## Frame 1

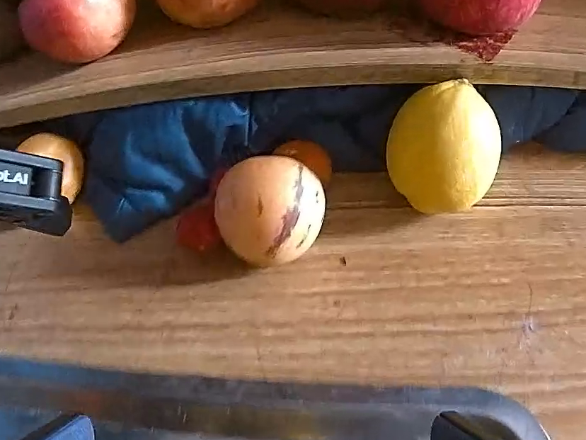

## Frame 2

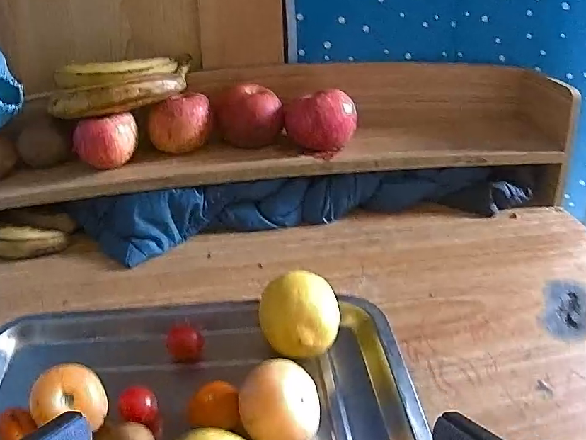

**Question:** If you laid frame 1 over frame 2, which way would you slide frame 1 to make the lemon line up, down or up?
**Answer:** down

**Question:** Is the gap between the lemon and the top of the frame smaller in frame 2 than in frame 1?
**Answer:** no

